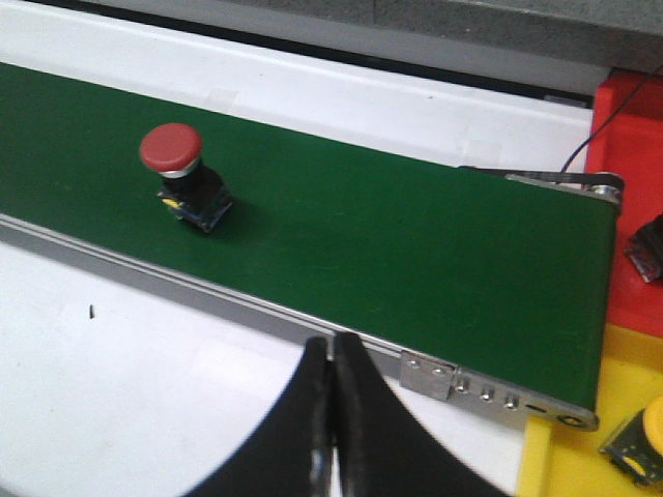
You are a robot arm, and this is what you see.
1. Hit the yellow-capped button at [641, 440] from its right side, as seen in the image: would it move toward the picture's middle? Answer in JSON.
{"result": "yes"}
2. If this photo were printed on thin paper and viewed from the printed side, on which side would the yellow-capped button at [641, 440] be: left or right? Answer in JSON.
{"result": "right"}
